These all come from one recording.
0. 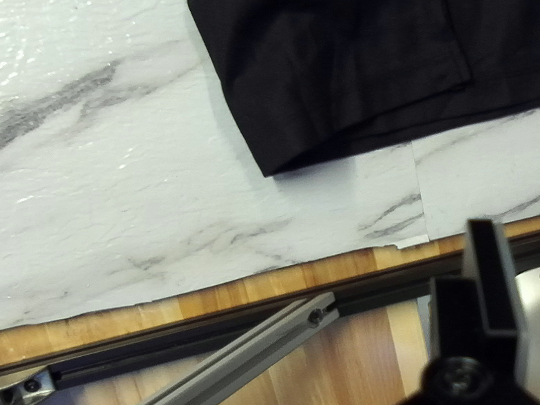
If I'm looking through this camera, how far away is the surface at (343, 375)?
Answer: 0.520 meters
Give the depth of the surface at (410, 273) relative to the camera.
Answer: 0.495 meters
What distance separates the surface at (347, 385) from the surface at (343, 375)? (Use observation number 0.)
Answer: 0.009 meters
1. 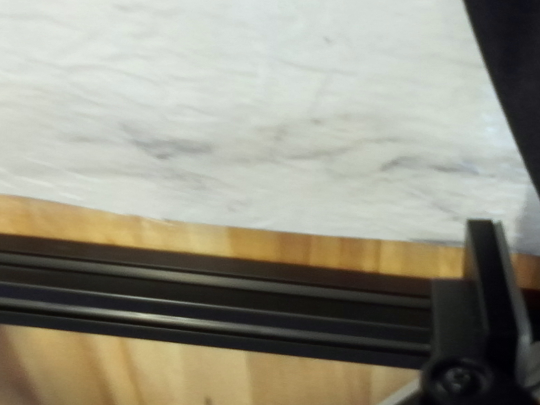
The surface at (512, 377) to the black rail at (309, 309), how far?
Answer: 0.115 meters
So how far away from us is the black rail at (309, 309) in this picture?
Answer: 0.218 meters
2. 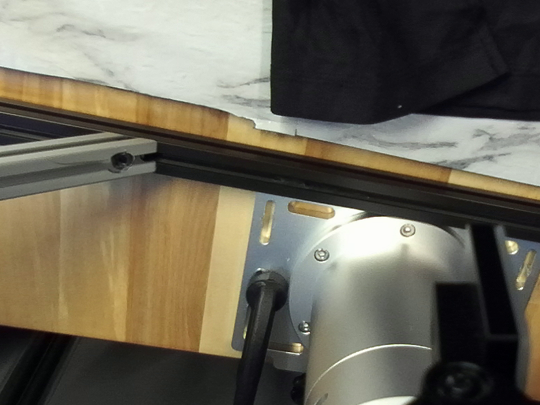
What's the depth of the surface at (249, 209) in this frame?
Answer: 0.452 meters
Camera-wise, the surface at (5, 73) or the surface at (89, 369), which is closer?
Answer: the surface at (5, 73)
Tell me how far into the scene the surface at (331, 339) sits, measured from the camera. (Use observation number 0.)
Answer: 0.514 meters
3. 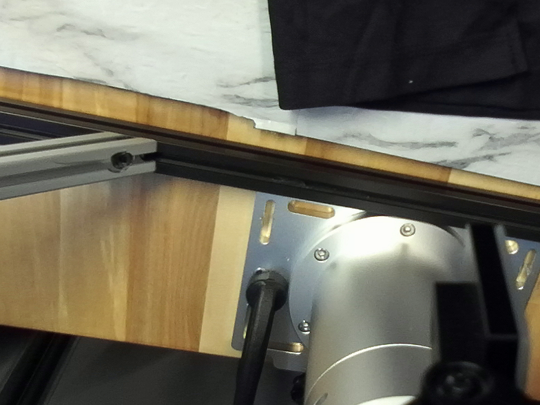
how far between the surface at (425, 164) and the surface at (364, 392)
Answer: 0.159 meters
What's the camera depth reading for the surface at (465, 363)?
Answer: 0.104 meters
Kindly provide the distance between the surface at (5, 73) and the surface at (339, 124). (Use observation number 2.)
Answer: 0.183 meters
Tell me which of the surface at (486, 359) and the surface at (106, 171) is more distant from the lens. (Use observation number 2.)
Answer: the surface at (106, 171)
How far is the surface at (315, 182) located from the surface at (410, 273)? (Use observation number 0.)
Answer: 0.092 meters
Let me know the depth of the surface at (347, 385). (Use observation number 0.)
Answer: 0.522 meters
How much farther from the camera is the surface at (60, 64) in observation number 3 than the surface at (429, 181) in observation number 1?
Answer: 0.236 meters
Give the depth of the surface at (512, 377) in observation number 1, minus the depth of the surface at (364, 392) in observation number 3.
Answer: -0.211 meters
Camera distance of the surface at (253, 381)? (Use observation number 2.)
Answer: 0.477 meters
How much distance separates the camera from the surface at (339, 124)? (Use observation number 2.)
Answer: 0.415 meters
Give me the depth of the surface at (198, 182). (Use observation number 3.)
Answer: 0.448 meters
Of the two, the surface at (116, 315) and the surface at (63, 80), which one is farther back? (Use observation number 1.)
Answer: the surface at (116, 315)
